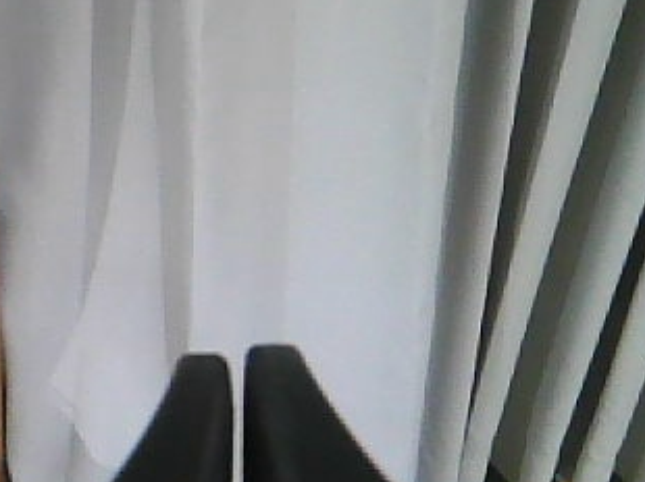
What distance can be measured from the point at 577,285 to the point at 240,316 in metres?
0.421

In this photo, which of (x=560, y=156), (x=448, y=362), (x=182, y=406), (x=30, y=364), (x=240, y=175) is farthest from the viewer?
(x=448, y=362)

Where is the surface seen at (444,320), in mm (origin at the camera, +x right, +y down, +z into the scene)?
(130, 86, 1143)

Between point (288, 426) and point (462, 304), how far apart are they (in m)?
1.044

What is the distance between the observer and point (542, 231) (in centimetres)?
110.8

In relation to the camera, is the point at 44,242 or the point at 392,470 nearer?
the point at 44,242

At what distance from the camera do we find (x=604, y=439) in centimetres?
127.2

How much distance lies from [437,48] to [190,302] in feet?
1.002

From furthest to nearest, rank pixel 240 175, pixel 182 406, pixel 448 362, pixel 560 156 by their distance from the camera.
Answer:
1. pixel 448 362
2. pixel 560 156
3. pixel 240 175
4. pixel 182 406

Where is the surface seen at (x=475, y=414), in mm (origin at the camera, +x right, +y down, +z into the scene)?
(176, 201, 1241)

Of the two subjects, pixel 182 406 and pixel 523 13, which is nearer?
pixel 182 406

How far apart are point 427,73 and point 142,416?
0.412 m

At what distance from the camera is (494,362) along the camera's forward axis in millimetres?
1198

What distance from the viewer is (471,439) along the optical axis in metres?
1.263

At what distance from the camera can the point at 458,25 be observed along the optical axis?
33.90 inches

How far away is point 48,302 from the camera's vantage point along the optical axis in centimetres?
93.9

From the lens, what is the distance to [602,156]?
3.640 ft

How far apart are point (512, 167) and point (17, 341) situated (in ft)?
1.715

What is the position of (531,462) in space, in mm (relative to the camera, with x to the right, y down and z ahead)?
(251, 267, 1309)

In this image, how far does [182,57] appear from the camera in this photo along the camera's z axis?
805 mm

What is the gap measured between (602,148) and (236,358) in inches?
17.76

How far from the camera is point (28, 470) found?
97.7 cm
